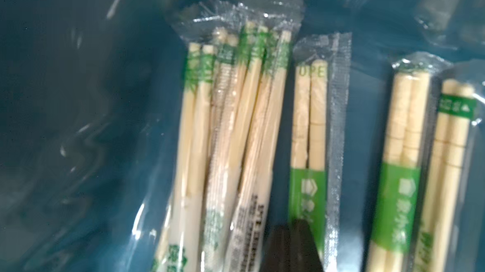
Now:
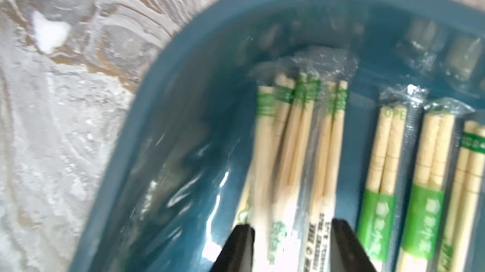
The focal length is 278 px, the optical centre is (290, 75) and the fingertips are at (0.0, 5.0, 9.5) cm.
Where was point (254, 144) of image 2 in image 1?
[183, 120]
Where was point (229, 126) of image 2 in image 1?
[143, 103]
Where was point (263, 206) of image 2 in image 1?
[195, 194]
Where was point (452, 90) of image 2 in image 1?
[426, 43]
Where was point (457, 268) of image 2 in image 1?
[437, 260]
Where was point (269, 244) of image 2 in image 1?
[201, 237]
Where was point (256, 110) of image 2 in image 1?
[186, 76]
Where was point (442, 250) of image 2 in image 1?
[419, 240]
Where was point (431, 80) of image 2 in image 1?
[400, 32]
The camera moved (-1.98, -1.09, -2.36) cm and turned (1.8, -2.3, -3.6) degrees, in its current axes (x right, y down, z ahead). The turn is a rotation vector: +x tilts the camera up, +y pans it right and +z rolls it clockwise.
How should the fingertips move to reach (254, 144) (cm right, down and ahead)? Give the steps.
Same point in image 1: (183, 120)
Lens distortion: small
Corrected for the turn = (183, 120) rotated by (-1.8, 2.3, 3.6) degrees = (192, 122)
Disparity in x = 192 - 254 = -62 px
Pixels from centre = 192 - 290 = -98 px
Depth = (focal length * move right - pixels from centre * move ahead) / disparity = (278 * (-1.98) - (-98) * (-2.36)) / (-62) = (-550.44 - 231.28) / (-62) = -781.72 / (-62) = 12.6 cm
Right of the camera ~ -1.6 cm
Down from the camera ~ 2.9 cm
From the fingertips = (right, down, depth) - fingertips = (-1.6, 2.9, 12.6) - (0.0, 5.0, 9.5) = (-1.6, -2.1, 3.1) cm
Between the fingers? no
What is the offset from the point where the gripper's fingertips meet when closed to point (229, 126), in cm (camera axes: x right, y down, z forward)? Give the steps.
Same point in image 1: (143, 103)
Lens distortion: small
Corrected for the turn = (143, 103) rotated by (-1.8, 2.3, 3.6) degrees = (155, 102)
Disparity in x = 155 - 229 = -74 px
Pixels from centre = 155 - 290 = -135 px
Depth = (focal length * move right - pixels from centre * move ahead) / disparity = (278 * (-1.98) - (-135) * (-2.36)) / (-74) = (-550.44 - 318.6) / (-74) = -869.04 / (-74) = 11.7 cm
Right of the camera ~ -2.6 cm
Down from the camera ~ 2.0 cm
From the fingertips = (right, down, depth) - fingertips = (-2.6, 2.0, 11.7) - (0.0, 5.0, 9.5) = (-2.6, -3.0, 2.2) cm
Between the fingers? no
